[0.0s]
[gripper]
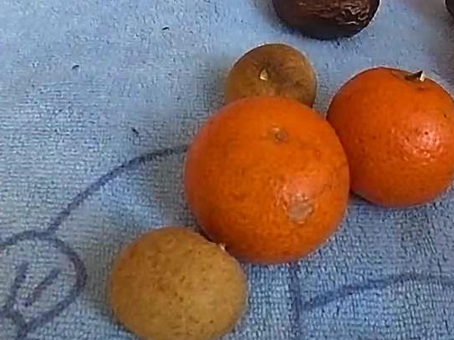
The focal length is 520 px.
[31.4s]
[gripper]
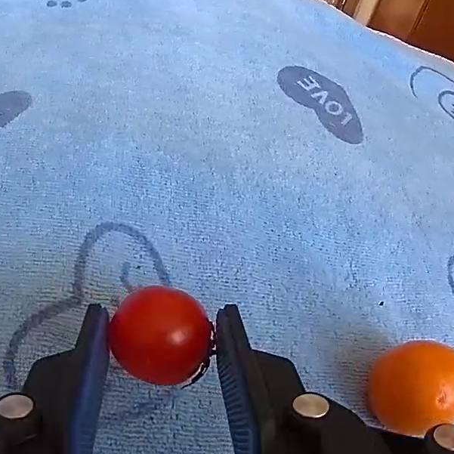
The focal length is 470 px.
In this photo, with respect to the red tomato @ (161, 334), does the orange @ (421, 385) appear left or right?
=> right
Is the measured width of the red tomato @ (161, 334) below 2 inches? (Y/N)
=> Y
